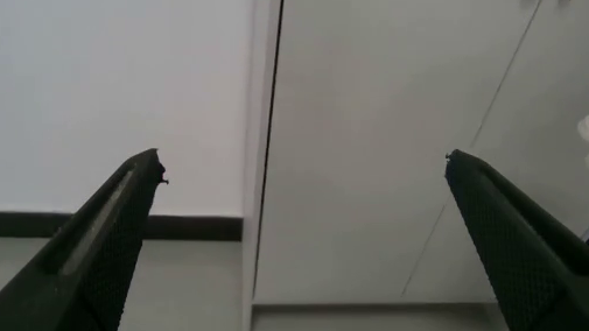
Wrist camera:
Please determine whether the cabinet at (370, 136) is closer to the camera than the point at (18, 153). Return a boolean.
True
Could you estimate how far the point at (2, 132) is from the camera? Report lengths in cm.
60
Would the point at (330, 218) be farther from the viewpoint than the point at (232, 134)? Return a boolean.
False
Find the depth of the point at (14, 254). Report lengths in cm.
67
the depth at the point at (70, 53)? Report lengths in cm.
55
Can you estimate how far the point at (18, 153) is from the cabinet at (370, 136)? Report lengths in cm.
60
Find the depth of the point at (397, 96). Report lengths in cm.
39
